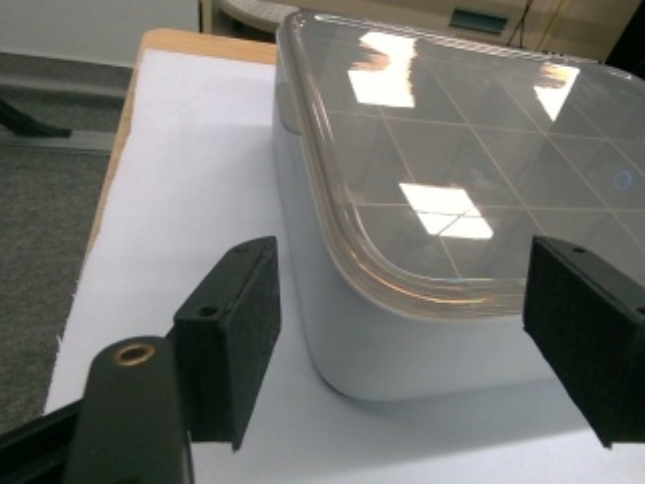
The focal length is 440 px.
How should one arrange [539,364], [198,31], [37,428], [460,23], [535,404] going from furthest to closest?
[460,23], [198,31], [535,404], [539,364], [37,428]

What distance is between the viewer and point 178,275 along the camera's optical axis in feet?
0.743

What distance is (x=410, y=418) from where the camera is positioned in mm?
193

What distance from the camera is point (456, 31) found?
4.780 ft

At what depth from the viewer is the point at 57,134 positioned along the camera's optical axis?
1196 mm

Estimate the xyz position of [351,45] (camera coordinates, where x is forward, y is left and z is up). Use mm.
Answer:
(297, -20, 134)

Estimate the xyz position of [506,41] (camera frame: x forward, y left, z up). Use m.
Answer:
(1.496, -0.656, 0.713)

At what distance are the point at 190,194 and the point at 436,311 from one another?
181mm

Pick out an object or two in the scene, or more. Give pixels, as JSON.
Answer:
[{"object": "clear lid", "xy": [494, 190]}]

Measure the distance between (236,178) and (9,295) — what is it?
82.4 cm

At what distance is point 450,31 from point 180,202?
4.843 feet

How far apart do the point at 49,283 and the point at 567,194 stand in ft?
3.190

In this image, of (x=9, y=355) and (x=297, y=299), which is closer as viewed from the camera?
(x=297, y=299)

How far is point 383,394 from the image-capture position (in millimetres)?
188

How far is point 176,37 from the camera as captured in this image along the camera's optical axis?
451 mm

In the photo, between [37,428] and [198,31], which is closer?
[37,428]

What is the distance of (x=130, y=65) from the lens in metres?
1.366

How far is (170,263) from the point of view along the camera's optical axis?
0.758ft
